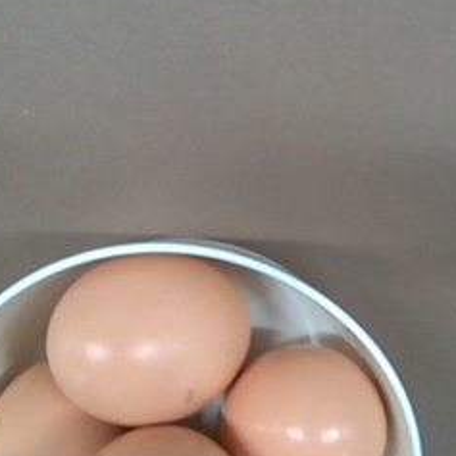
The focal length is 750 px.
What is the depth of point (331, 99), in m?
0.192
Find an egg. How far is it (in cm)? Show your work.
Position in the image: (149, 331)
Edges: (47, 340), (249, 340)
Apparent span = 249 - 47 = 202 px
Real span ≈ 4.7 cm
Depth = focal length * real span / apparent span = 750 * 4.7 / 202 = 17.5 cm
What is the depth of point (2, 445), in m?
0.180
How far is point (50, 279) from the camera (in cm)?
17.4
